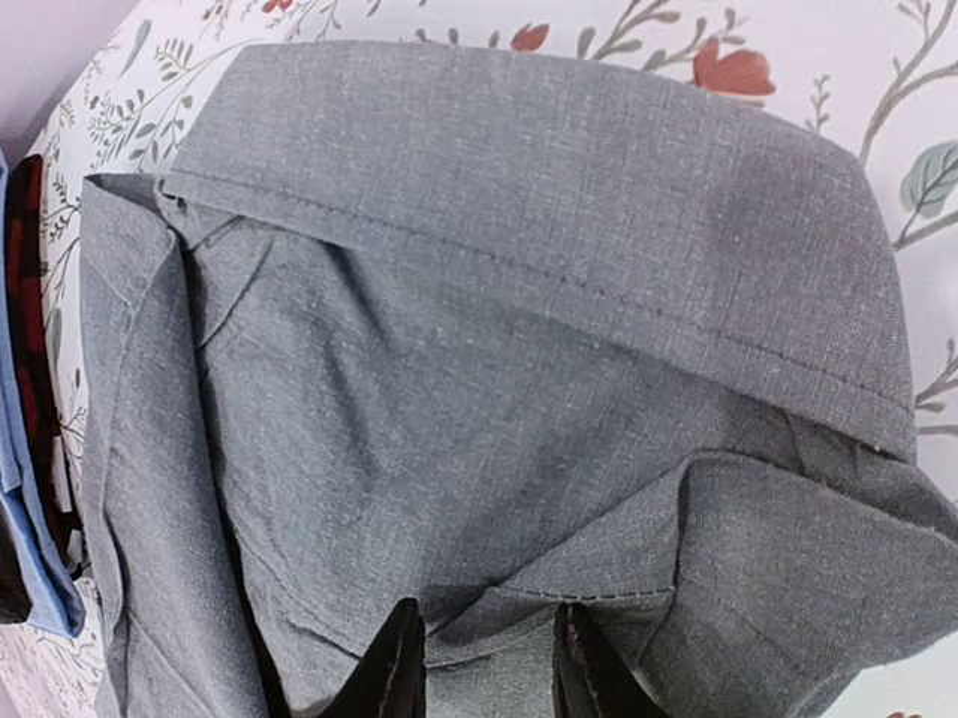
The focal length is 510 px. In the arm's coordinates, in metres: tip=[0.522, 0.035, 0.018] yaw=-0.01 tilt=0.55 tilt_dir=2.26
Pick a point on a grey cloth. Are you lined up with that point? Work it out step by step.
Grey cloth: pixel (494, 337)
Spot straight below the gripper: (488, 617)
Offset right in the picture ≈ 0.002 m
Offset up in the picture ≈ 0.056 m
Picture right, in the arm's axes = (cos(yaw), sin(yaw)) = (cos(-0.01), sin(-0.01)) = (1.000, -0.010)
Picture up, in the arm's axes = (-sin(yaw), cos(yaw)) = (0.010, 1.000)
Move = offset right * picture right + offset up * picture up = 0.002 * (1.000, -0.010) + 0.056 * (0.010, 1.000) = (0.003, 0.056) m
Goal = tip + move = (0.522, 0.035) + (0.003, 0.056) = (0.525, 0.091) m
Distance to move = sqrt(0.003^2 + 0.056^2) = 0.056 m
Lined up (within 0.02 m)? 0.056 >= 0.02, so no
